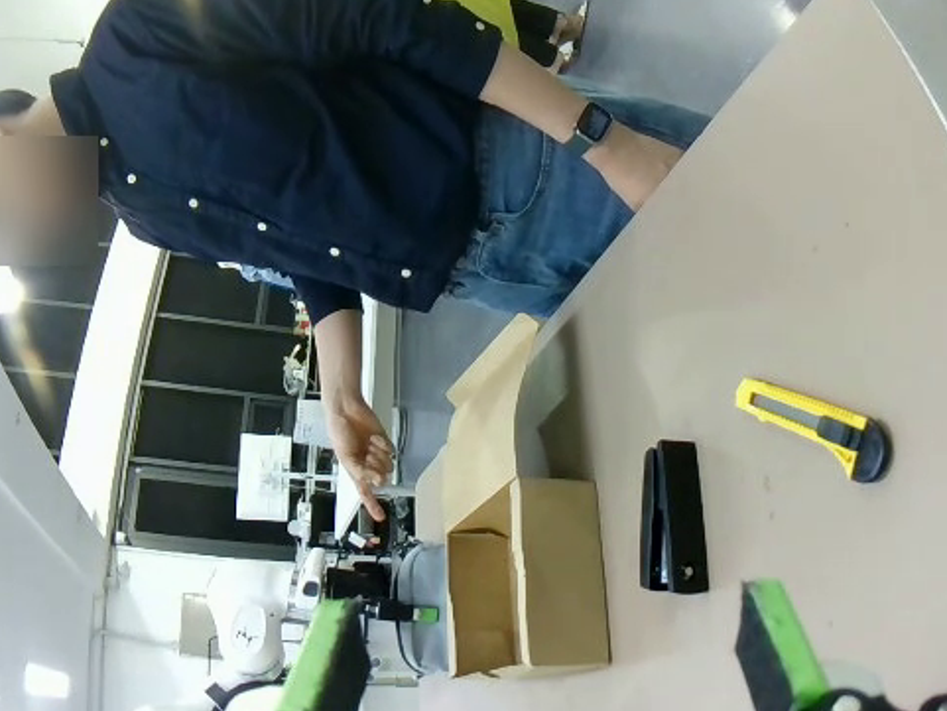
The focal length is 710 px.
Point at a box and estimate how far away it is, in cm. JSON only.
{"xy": [524, 534], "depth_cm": 64.9}
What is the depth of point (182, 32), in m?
0.625
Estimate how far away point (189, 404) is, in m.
6.245
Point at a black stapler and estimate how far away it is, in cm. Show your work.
Position in the image: (672, 530)
Opposite edges: (674, 442), (674, 591)
Span in the image = 591 − 442 = 149 px
Actual span ≈ 11.7 cm
Depth = focal length × actual span / span in the image = 710 × 11.7 / 149 = 55.8 cm
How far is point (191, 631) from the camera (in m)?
5.472
